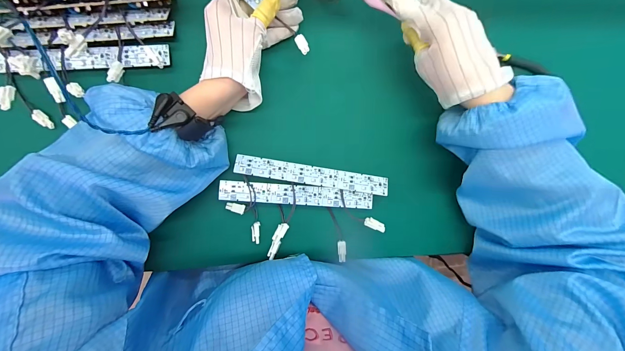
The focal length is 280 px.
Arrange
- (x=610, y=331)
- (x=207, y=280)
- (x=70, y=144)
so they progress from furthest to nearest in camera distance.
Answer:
(x=207, y=280) > (x=70, y=144) > (x=610, y=331)

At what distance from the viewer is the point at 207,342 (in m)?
0.21

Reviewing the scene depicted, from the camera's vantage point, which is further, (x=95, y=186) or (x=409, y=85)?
(x=409, y=85)

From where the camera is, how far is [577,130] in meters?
0.27

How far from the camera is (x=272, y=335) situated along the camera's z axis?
0.20 metres

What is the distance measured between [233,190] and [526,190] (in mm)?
324

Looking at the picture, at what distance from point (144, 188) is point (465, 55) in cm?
33.3

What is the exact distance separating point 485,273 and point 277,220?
29.5 centimetres

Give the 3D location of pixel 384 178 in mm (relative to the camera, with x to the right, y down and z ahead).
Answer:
(93, 3, 355)

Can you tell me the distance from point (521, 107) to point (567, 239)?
0.474 feet

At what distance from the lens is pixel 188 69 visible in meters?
0.34

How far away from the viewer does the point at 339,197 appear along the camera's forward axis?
0.35 metres

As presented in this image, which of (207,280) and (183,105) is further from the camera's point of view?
(207,280)

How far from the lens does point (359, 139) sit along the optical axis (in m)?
0.36

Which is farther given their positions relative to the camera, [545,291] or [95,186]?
[545,291]

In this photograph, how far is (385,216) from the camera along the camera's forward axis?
35.9 centimetres

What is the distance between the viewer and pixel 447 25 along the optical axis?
0.837 ft

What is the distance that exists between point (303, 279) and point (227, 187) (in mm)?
148

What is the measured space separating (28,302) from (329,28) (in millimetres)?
374

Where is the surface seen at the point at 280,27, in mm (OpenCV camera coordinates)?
(-37, -171, 318)

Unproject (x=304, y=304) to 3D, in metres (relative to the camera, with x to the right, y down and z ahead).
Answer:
(-0.007, 0.107, 0.227)

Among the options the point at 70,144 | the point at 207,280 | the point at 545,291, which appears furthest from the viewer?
the point at 207,280

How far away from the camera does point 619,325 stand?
0.806 feet
